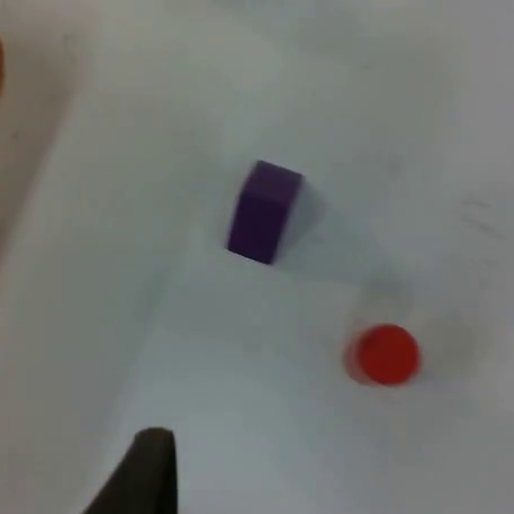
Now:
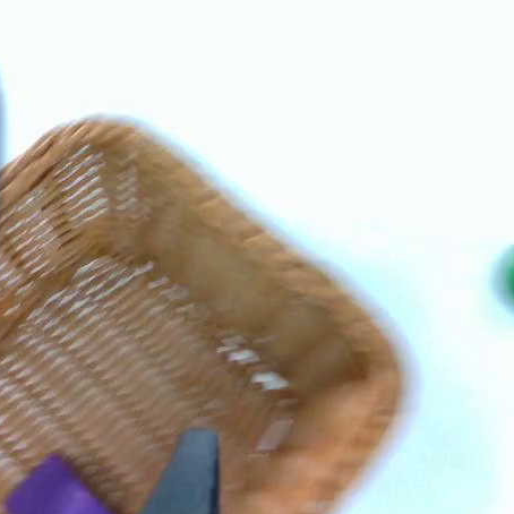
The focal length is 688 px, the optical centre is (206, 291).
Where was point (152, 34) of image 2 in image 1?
out of view
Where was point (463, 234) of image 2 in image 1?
out of view
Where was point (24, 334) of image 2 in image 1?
out of view
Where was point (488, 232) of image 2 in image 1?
out of view
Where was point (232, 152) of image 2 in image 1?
out of view
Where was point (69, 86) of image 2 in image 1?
out of view
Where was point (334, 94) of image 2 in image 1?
out of view
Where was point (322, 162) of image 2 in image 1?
out of view
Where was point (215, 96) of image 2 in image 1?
out of view
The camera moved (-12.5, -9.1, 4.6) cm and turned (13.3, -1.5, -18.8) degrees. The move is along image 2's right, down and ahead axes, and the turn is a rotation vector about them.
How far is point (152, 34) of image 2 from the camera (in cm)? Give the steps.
Same point in image 1: out of view, so can't triangulate
Depth by eye ~ 50.2 cm
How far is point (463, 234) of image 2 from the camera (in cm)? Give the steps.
Same point in image 1: out of view, so can't triangulate
Depth by eye ~ 43.8 cm
